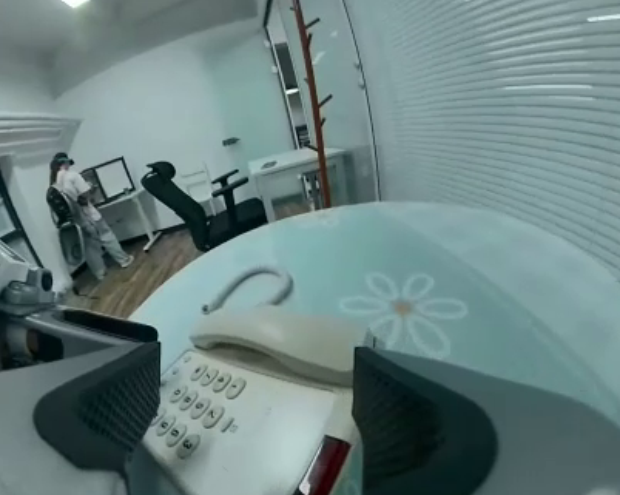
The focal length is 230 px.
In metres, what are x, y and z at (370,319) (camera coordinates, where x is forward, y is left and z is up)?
(0.291, -0.078, -0.090)

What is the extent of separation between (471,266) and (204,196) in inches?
119.86

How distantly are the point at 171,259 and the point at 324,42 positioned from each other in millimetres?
2420

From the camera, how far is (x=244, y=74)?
2.38m

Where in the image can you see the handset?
(281, 346)

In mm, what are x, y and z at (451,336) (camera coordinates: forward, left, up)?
(249, -163, -100)

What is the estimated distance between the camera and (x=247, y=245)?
52.3cm

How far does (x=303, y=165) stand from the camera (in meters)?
1.36

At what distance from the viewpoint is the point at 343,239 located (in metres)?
0.48

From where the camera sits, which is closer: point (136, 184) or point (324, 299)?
point (324, 299)

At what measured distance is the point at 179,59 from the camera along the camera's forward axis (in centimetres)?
207.8

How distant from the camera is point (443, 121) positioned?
66.3 cm

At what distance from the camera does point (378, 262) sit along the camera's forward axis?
1.294 feet

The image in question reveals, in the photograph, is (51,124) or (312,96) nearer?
(312,96)

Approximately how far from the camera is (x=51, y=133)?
67.09 inches

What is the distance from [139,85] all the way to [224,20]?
1383 mm

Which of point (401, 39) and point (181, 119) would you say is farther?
point (181, 119)

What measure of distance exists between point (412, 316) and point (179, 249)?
2766 mm
